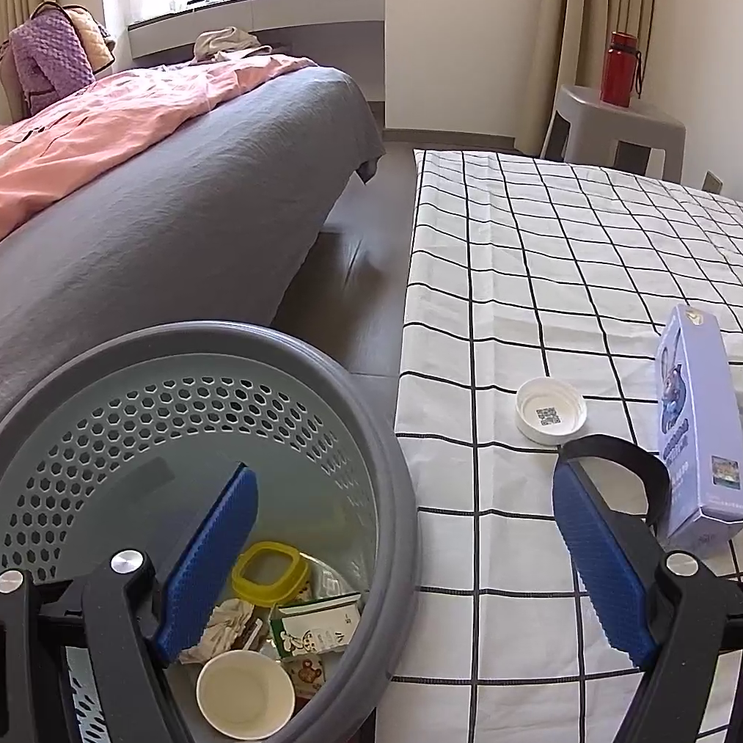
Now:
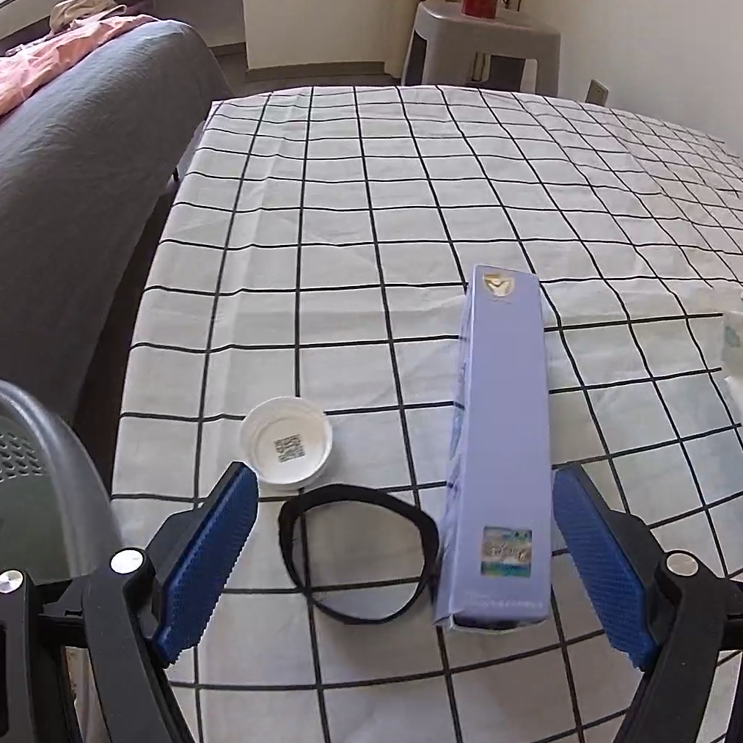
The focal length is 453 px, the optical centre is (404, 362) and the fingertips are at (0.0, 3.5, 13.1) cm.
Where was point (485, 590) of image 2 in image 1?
[716, 494]
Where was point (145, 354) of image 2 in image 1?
[420, 331]
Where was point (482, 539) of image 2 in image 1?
[711, 463]
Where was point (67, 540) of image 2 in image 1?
[377, 460]
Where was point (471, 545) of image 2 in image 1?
[706, 466]
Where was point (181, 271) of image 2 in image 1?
[438, 276]
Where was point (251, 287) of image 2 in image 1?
[498, 300]
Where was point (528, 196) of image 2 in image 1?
[686, 267]
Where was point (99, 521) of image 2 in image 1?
[399, 448]
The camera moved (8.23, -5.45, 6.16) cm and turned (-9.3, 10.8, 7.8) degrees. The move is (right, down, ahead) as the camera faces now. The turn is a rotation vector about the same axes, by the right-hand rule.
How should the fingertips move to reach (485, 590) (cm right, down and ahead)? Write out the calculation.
Match in image 1: (716, 494)
Lens distortion: noticeable, but triangulation still works here
Without the rotation = (716, 494) rotated by (9.3, -10.8, -7.8) degrees = (606, 376)
Shift in y = 376 - 590 = -214 px
Pixels from centre = 376 - 362 = 14 px
Depth = (focal length · move down - pixels from centre · move ahead) / shift = (453 · (-5.45) - 14 · 6.16) / (-214) = (-2468.85 - 86.24) / (-214) = -2555.09 / (-214) = 11.9 cm
Right of the camera ≈ 2.4 cm
Down from the camera ≈ 6.6 cm
From the fingertips = (right, down, depth) - fingertips = (2.4, 6.6, 11.9) - (0.0, 3.5, 13.1) = (2.4, 3.1, -1.2) cm
Between the fingers? no
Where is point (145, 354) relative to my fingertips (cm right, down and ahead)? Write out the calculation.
Match in image 1: (420, 331)
Lens distortion: too large to triangulate
Depth ≈ 19.9 cm
Right of the camera ≈ -12.9 cm
Down from the camera ≈ -0.4 cm
From the fingertips = (right, down, depth) - fingertips = (-12.9, -0.4, 19.9) - (0.0, 3.5, 13.1) = (-12.9, -3.9, 6.8) cm
Between the fingers? no
